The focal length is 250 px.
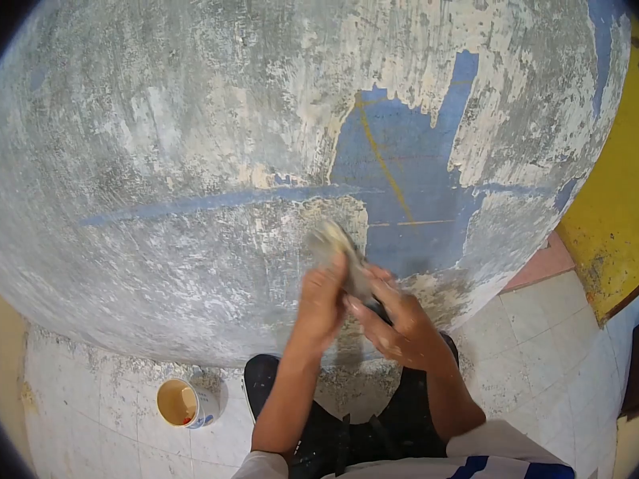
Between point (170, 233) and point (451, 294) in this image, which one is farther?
point (451, 294)

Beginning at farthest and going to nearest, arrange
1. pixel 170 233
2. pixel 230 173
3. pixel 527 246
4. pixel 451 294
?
pixel 451 294, pixel 527 246, pixel 170 233, pixel 230 173

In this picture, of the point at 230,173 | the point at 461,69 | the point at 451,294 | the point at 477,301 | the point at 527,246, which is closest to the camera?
the point at 461,69

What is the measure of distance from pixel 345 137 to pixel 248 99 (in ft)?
0.279

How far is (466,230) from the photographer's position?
30.4 centimetres

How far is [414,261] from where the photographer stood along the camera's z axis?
13.93 inches

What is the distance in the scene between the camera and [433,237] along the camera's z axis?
0.311 meters

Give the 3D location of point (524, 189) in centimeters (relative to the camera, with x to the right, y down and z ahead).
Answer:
(27.8, -6.9, 24.5)

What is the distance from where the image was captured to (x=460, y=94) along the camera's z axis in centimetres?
15.8

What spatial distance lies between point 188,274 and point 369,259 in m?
0.271

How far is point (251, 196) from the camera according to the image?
0.775 feet

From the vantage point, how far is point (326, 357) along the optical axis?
2.449 ft

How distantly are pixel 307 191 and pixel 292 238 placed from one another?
0.239 feet

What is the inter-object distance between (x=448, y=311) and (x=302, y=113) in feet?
1.900

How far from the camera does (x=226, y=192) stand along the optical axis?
0.748ft

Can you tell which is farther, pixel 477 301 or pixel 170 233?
pixel 477 301

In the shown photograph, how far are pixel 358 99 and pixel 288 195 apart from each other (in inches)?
4.55

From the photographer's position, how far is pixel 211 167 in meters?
0.202

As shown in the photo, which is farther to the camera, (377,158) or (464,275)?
(464,275)

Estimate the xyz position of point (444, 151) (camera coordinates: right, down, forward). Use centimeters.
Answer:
(12.1, -8.6, 20.7)

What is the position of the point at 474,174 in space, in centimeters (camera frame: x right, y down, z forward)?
(17.2, -7.3, 22.9)

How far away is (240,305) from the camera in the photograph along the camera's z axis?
1.387 feet

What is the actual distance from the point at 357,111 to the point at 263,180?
0.105 metres
